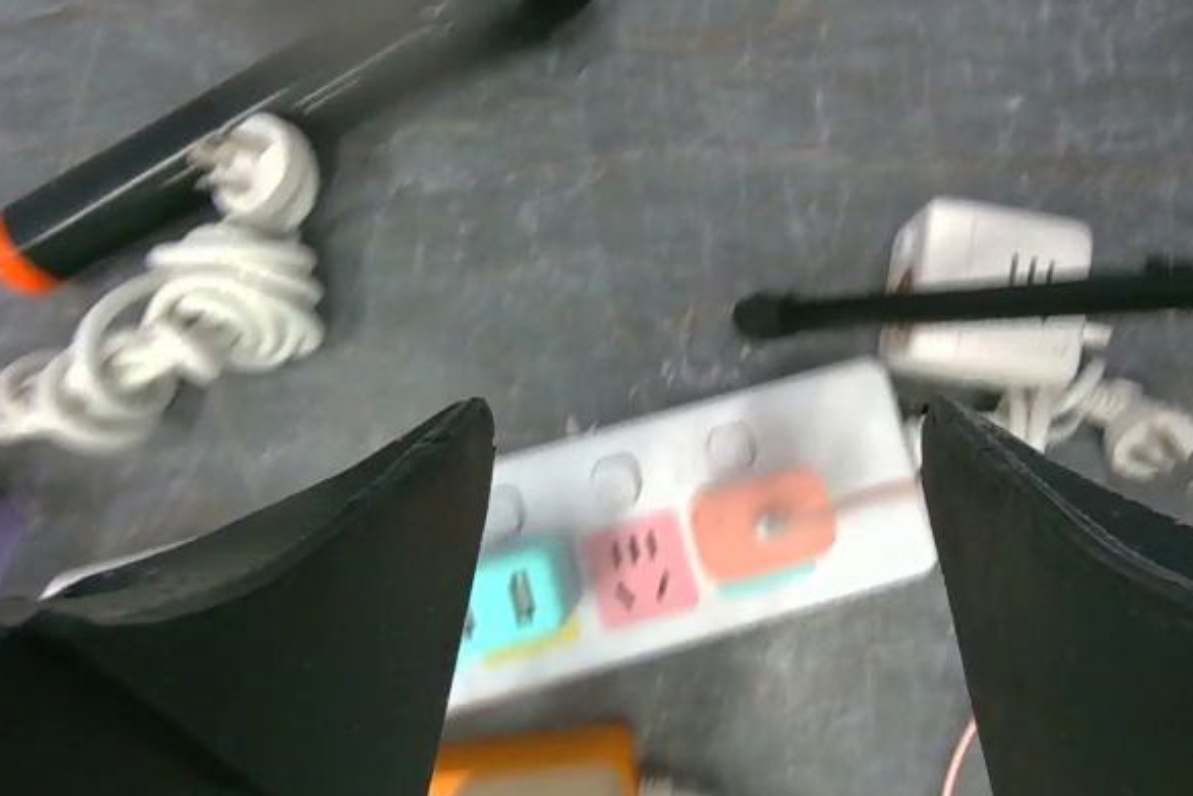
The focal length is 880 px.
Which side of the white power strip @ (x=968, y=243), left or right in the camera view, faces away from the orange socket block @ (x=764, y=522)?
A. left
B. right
B
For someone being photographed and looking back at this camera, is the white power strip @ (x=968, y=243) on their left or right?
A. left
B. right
A
